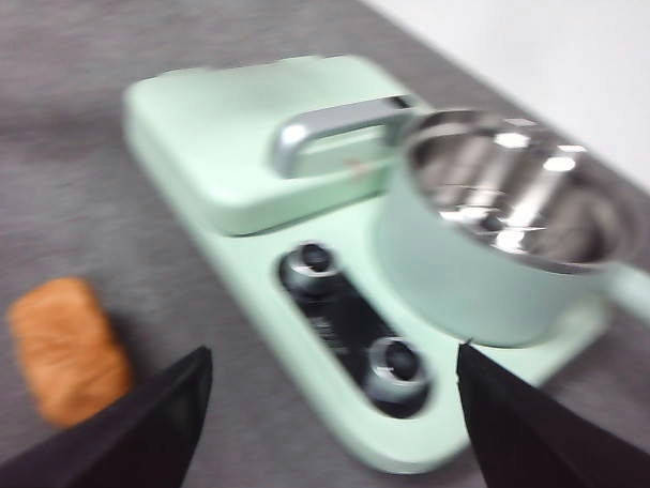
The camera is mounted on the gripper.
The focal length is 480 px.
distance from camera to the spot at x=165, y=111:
0.377 m
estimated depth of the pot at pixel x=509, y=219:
0.369 m
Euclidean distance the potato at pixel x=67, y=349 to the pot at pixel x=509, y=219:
0.310 m
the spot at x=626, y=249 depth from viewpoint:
0.283 m
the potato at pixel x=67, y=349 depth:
0.276 m
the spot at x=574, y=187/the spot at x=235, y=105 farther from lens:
the spot at x=235, y=105
